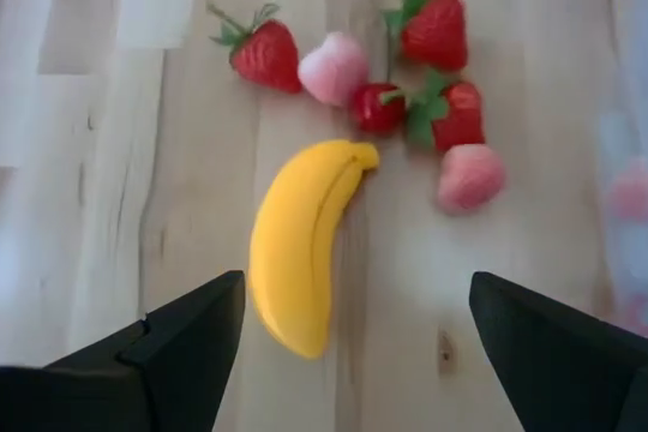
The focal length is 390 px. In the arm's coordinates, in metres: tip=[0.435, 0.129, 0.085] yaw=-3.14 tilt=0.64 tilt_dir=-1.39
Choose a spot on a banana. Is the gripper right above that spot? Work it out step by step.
Banana: pixel (303, 244)
Where the gripper would land: (367, 303)
Offset right in the image ≈ -0.024 m
Offset up in the image ≈ 0.021 m
Image right, in the arm's axes = (cos(yaw), sin(yaw)) = (cos(-3.14), sin(-3.14)) = (-1.000, -0.002)
Image up, in the arm's axes = (-sin(yaw), cos(yaw)) = (0.002, -1.000)
Move = offset right × image right + offset up × image up = -0.024 × (-1.000, -0.002) + 0.021 × (0.002, -1.000) = (0.024, -0.021) m
Target = tip + move = (0.435, 0.129) + (0.024, -0.021) = (0.459, 0.108) m
Distance to move = √(0.024² + (-0.021)²) = 0.032 m
Lined up (within 0.02 m)? 0.032 ≥ 0.02, so no
